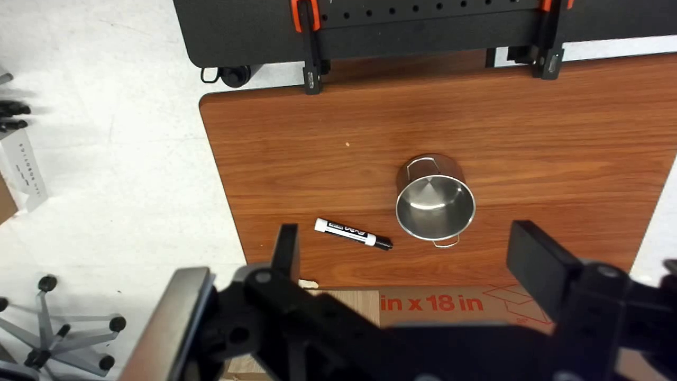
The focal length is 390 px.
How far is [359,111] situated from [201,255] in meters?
1.51

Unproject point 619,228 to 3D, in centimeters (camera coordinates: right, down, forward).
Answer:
(39.9, 5.2, 55.2)

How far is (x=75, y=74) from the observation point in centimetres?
133.7

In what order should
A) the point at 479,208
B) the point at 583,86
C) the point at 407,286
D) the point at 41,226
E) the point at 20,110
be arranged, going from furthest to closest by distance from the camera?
the point at 41,226, the point at 20,110, the point at 407,286, the point at 479,208, the point at 583,86

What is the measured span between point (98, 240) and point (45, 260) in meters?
0.36

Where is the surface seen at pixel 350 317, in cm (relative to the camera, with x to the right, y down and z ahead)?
(0.3, 2.9, 8.9)

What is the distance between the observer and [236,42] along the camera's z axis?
18.40 inches

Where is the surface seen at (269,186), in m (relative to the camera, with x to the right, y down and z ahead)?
(-0.100, -0.008, 0.565)

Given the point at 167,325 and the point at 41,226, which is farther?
the point at 41,226

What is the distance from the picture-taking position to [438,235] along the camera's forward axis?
1.659ft

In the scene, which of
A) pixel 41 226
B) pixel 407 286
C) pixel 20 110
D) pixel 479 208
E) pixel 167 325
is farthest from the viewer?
pixel 41 226

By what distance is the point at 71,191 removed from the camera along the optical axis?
1643 mm

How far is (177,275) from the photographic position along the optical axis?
4.35 inches

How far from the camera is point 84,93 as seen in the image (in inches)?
54.15

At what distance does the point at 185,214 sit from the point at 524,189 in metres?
1.45

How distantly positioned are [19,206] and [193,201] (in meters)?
0.68

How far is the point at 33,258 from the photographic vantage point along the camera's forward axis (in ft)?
6.27

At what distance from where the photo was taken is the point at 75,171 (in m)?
1.58

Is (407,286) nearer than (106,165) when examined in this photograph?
Yes

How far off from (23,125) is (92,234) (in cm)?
55.4

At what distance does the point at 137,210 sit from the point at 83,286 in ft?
2.25

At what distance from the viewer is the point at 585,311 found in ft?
0.30

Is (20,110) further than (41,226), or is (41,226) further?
(41,226)
